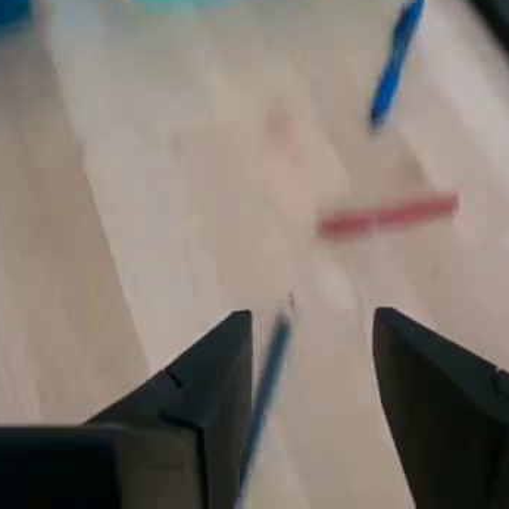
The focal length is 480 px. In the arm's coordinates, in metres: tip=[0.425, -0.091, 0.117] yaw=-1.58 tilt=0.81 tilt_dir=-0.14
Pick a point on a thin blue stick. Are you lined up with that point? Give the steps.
Thin blue stick: at (268, 378)
Where the gripper would land if lowered straight down: (251, 400)
Error right in the image ≈ 0.008 m
Error up in the image ≈ 0.010 m
Image right, in the arm's axes = (cos(yaw), sin(yaw)) = (cos(-1.58), sin(-1.58)) = (-0.009, -1.000)
Image up, in the arm's axes = (-sin(yaw), cos(yaw)) = (1.000, -0.009)
Move = error right × image right + error up × image up = 0.008 × (-0.009, -1.000) + 0.010 × (1.000, -0.009) = (0.010, -0.008) m
Target = tip + move = (0.425, -0.091) + (0.010, -0.008) = (0.435, -0.099) m
Distance to move = √(0.010² + (-0.008)²) = 0.013 m
Lined up (within 0.02 m)? 0.013 < 0.02, so yes
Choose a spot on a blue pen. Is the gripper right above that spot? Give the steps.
Blue pen: at (396, 53)
Where the gripper would land if lowered straight down: (251, 400)
Error right in the image ≈ 0.094 m
Error up in the image ≈ 0.225 m
Image right, in the arm's axes = (cos(yaw), sin(yaw)) = (cos(-1.58), sin(-1.58)) = (-0.009, -1.000)
Image up, in the arm's axes = (-sin(yaw), cos(yaw)) = (1.000, -0.009)
Move = error right × image right + error up × image up = 0.094 × (-0.009, -1.000) + 0.225 × (1.000, -0.009) = (0.224, -0.096) m
Target = tip + move = (0.425, -0.091) + (0.224, -0.096) = (0.649, -0.187) m
Distance to move = √(0.224² + (-0.096)²) = 0.244 m
Lined up (within 0.02 m)? 0.244 ≥ 0.02, so no
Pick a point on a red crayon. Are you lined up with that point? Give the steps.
Red crayon: at (389, 216)
Where the gripper would land if lowered straight down: (251, 400)
Error right in the image ≈ 0.077 m
Error up in the image ≈ 0.103 m
Image right, in the arm's axes = (cos(yaw), sin(yaw)) = (cos(-1.58), sin(-1.58)) = (-0.009, -1.000)
Image up, in the arm's axes = (-sin(yaw), cos(yaw)) = (1.000, -0.009)
Move = error right × image right + error up × image up = 0.077 × (-0.009, -1.000) + 0.103 × (1.000, -0.009) = (0.102, -0.078) m
Target = tip + move = (0.425, -0.091) + (0.102, -0.078) = (0.527, -0.169) m
Distance to move = √(0.102² + (-0.078)²) = 0.128 m
Lined up (within 0.02 m)? 0.128 ≥ 0.02, so no
